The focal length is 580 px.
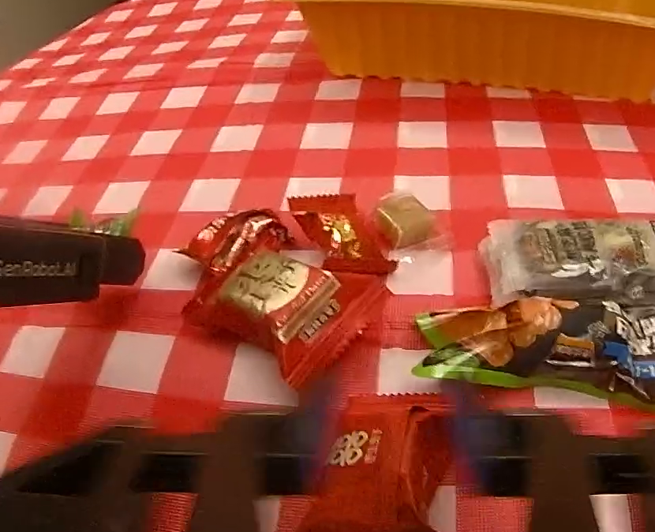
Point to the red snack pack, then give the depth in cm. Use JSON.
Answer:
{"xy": [382, 476], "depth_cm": 11.5}

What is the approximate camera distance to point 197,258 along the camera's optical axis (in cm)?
25.5

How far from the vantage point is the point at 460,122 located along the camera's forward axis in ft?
1.082

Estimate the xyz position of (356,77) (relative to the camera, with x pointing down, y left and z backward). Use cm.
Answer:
(-12.7, -1.8, -38.4)

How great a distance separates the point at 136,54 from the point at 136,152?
0.182 m

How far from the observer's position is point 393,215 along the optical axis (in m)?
0.256

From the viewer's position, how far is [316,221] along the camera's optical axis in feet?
0.814

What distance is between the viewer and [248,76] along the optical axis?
40.5 centimetres

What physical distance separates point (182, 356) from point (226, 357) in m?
0.018

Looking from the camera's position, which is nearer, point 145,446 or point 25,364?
point 145,446

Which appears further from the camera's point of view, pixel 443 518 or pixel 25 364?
pixel 25 364

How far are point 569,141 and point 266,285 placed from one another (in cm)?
19.9

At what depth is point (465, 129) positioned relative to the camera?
326mm

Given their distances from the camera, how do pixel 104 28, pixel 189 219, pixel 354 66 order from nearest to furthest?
1. pixel 189 219
2. pixel 354 66
3. pixel 104 28

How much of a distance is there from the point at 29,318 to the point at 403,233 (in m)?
0.177

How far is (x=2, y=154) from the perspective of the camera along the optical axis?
380mm

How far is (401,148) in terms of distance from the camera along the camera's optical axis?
0.316 metres

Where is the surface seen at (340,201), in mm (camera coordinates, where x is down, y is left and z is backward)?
(-29, -6, -262)
